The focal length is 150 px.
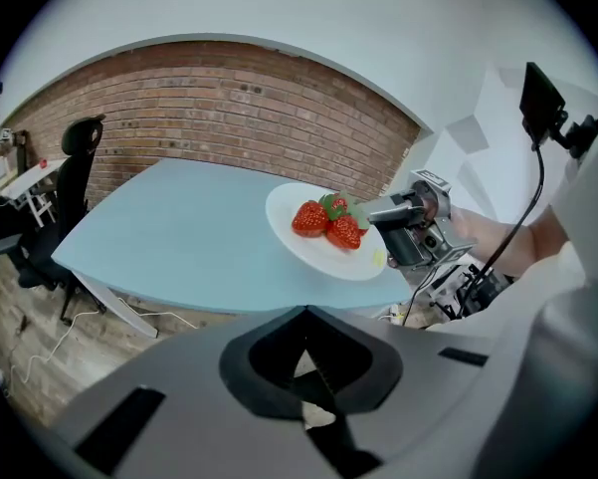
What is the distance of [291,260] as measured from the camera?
421 millimetres

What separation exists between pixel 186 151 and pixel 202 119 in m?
0.207

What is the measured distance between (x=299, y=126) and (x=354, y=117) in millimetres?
329

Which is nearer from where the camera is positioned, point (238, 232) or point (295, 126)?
point (238, 232)

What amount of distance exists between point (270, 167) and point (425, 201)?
2.716 ft

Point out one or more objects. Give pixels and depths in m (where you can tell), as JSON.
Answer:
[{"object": "plate", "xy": [335, 264]}, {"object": "brick wall", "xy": [237, 101]}, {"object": "tabletop", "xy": [176, 241], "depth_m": 0.338}]

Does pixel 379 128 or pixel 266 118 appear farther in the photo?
pixel 379 128

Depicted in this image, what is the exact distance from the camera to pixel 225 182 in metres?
0.618

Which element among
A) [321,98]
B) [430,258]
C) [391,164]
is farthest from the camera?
[391,164]

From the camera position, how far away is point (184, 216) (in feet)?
1.331

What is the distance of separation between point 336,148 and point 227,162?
646mm

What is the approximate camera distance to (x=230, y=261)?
359 millimetres

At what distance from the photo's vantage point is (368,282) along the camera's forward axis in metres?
0.447

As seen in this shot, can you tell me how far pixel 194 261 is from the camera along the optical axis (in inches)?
12.68

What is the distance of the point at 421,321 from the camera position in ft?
3.995

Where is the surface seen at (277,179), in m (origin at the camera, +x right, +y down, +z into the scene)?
(-0.125, -0.338, 0.809)

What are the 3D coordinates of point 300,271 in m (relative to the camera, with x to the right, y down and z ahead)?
(0.005, 0.087, 0.404)

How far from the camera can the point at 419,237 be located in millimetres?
178
